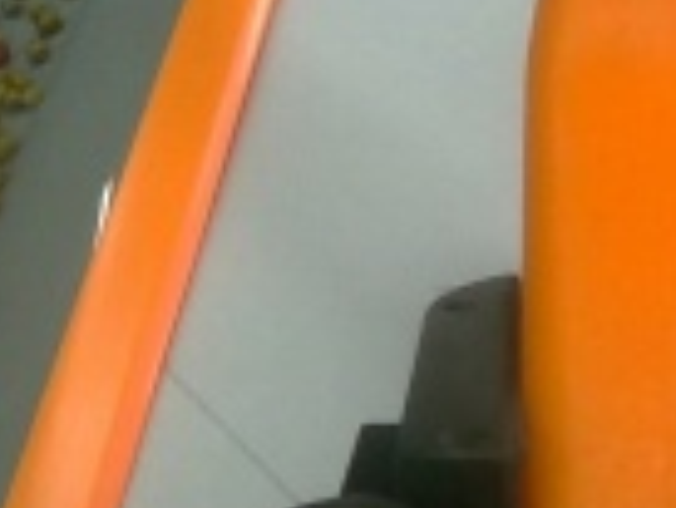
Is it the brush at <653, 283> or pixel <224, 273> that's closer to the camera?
the brush at <653, 283>
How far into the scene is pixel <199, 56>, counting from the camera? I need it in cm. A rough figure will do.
23 centimetres
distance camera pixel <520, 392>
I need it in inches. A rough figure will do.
3 inches
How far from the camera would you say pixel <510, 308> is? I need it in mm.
103 millimetres
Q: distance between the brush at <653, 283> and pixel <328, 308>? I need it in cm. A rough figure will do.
12 centimetres
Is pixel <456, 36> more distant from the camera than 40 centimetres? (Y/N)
N
